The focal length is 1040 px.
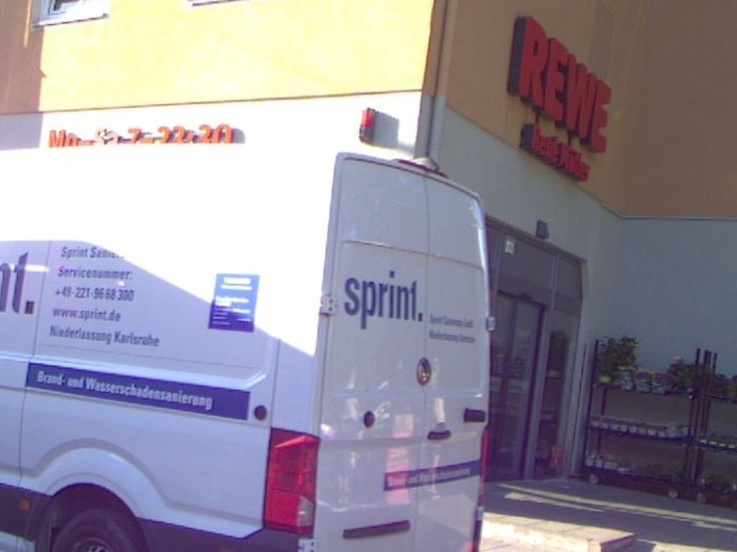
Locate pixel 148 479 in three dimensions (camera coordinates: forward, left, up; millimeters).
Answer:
(4879, 1063, -946)

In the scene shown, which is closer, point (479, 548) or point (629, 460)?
point (479, 548)

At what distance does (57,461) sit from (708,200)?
11928 millimetres

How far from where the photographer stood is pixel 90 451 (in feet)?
16.6

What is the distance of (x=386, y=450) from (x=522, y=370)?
1065 cm

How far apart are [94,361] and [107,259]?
0.51m

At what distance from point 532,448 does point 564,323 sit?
2.79 m

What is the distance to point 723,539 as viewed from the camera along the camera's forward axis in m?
10.7

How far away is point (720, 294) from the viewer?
1504 centimetres

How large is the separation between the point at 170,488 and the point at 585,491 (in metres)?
9.79

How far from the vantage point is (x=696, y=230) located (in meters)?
15.3

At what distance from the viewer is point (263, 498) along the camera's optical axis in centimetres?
457

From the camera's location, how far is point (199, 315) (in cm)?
490

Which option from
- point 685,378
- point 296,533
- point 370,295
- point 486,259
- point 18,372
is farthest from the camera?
point 685,378

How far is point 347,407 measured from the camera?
470 centimetres

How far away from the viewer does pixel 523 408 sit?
13705 millimetres

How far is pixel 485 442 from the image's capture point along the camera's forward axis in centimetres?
594

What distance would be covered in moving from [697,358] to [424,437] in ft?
34.9

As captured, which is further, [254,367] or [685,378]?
[685,378]

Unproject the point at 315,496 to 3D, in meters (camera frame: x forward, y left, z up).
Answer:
(4.56, 0.23, -0.94)

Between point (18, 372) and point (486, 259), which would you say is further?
point (486, 259)

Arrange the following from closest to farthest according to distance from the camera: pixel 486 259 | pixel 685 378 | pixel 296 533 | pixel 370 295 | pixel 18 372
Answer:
1. pixel 296 533
2. pixel 370 295
3. pixel 18 372
4. pixel 486 259
5. pixel 685 378

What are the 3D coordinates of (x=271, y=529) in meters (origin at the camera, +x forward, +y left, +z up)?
(4.52, 0.42, -1.08)
